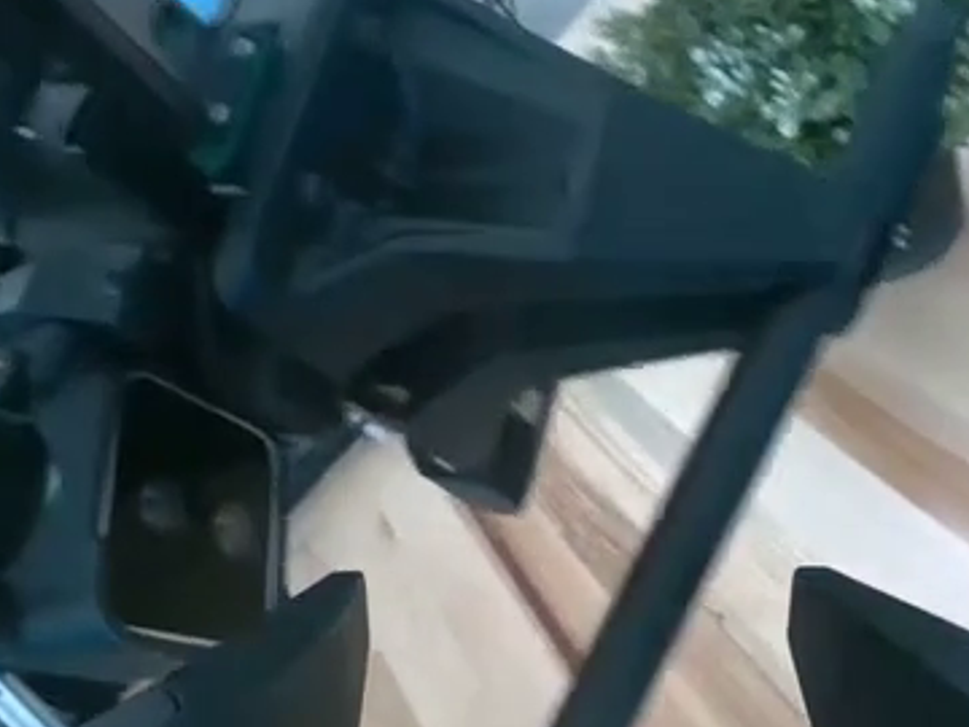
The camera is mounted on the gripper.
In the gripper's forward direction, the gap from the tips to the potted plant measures 23.8 cm.
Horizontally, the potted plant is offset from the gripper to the right.
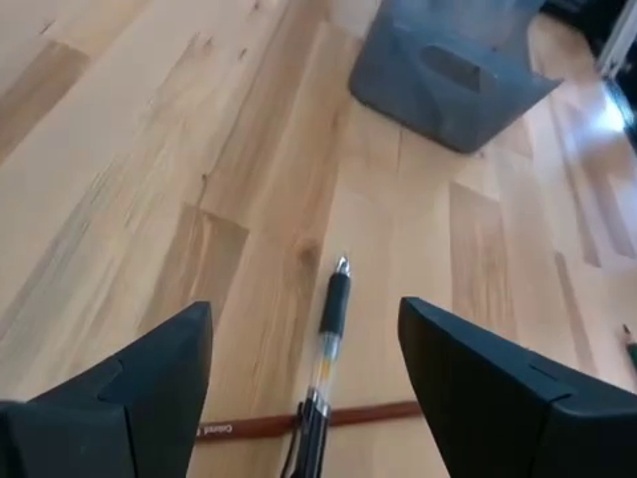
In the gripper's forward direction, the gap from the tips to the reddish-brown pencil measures 5.3 cm.
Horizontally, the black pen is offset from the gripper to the right.
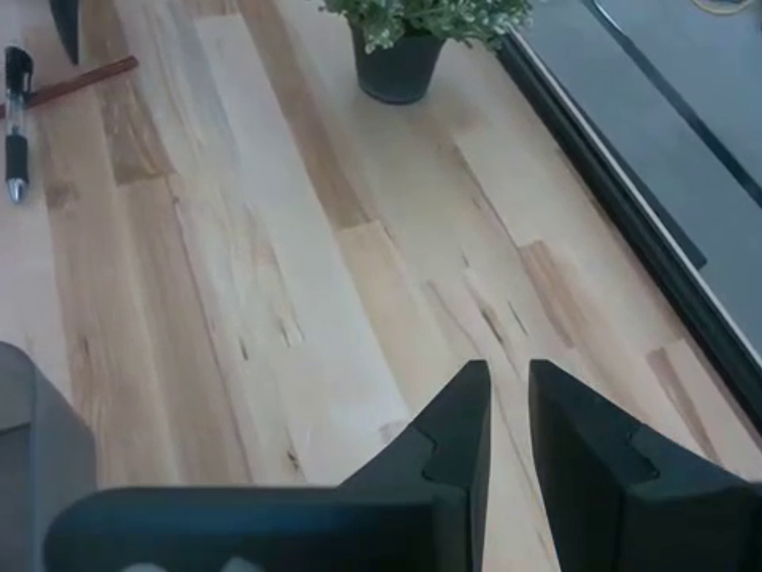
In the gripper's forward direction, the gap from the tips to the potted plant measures 29.0 cm.
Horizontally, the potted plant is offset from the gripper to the left.
